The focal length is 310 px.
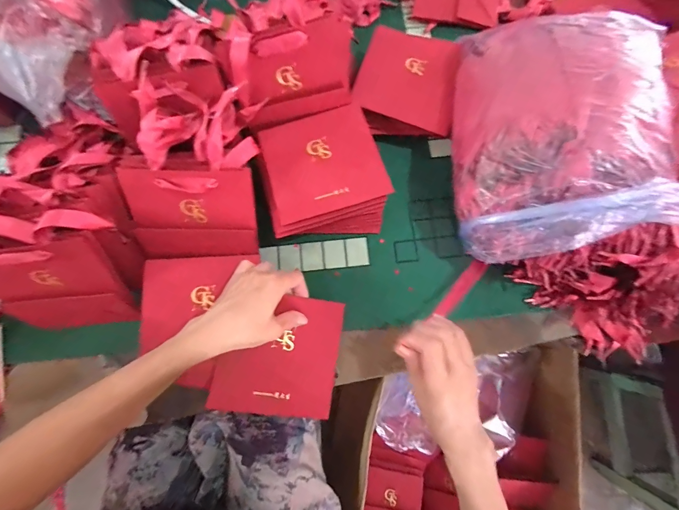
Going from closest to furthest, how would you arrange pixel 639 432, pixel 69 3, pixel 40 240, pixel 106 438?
pixel 106 438 < pixel 40 240 < pixel 69 3 < pixel 639 432

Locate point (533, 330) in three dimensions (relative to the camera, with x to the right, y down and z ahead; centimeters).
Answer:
(24.3, 9.5, 38.9)

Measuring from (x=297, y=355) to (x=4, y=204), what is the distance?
35.6 cm

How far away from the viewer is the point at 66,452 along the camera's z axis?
10.31 inches

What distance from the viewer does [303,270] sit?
1.384 feet

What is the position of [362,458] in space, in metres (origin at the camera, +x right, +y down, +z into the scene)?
(0.045, 0.402, 0.611)

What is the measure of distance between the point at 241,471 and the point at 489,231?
43.9cm

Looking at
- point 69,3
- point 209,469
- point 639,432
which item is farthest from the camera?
point 639,432

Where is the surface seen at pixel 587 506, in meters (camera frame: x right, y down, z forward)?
(0.644, 0.652, 0.805)

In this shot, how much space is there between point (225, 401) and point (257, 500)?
0.562 ft

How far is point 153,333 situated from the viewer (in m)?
0.363

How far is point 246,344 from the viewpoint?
1.002ft

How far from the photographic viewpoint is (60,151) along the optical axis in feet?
1.226

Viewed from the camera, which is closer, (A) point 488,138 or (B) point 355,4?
(A) point 488,138

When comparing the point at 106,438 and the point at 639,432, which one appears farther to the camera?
the point at 639,432

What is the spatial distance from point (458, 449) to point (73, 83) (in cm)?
65.0

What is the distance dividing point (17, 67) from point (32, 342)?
357mm

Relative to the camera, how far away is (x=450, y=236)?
42.9 cm

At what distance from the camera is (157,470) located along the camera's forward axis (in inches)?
16.23

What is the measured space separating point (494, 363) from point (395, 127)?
0.557 meters

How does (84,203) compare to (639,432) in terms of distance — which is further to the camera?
(639,432)

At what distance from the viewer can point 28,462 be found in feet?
0.817

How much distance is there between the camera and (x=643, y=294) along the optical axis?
0.332 meters
